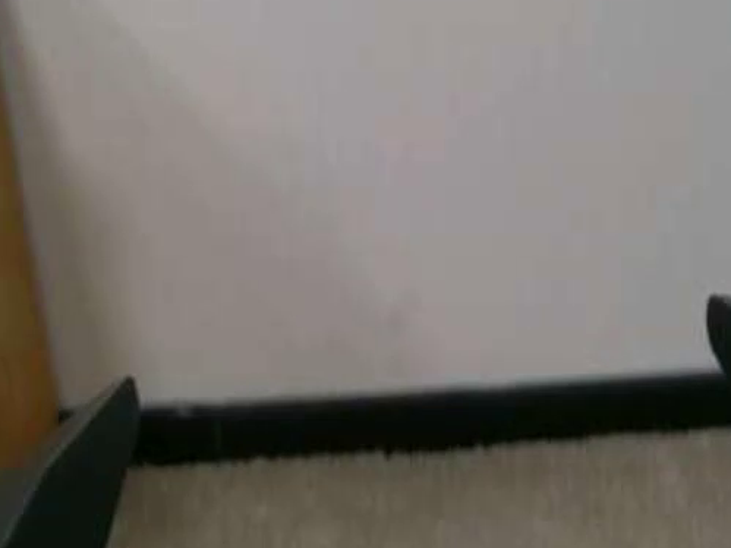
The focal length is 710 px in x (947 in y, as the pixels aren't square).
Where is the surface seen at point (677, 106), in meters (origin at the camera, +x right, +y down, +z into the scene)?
(0.271, -0.110, 0.608)

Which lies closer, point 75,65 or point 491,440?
point 75,65

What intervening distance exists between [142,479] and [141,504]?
0.032 m

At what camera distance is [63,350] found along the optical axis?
679mm

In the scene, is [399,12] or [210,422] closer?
[399,12]

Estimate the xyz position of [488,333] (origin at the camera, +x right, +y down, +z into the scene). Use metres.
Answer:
(0.118, 0.042, 0.679)

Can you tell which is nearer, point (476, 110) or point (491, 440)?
point (476, 110)

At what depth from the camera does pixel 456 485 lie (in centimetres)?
67.7

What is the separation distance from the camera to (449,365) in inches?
27.14

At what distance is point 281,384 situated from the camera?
69.4 centimetres

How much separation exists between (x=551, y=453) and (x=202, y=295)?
0.357 metres

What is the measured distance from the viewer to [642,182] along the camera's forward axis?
0.630 m

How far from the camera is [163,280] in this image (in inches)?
25.86

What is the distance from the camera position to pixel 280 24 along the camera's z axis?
0.585 meters

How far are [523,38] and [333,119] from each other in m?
0.168

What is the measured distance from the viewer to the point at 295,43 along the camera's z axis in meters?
0.590

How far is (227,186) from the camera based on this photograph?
62.9 centimetres

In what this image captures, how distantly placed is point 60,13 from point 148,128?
9.7cm

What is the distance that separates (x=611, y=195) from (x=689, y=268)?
0.322 feet

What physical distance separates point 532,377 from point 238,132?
0.331 m

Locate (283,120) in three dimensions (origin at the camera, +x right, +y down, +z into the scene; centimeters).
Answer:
(-7.0, -9.9, 61.1)
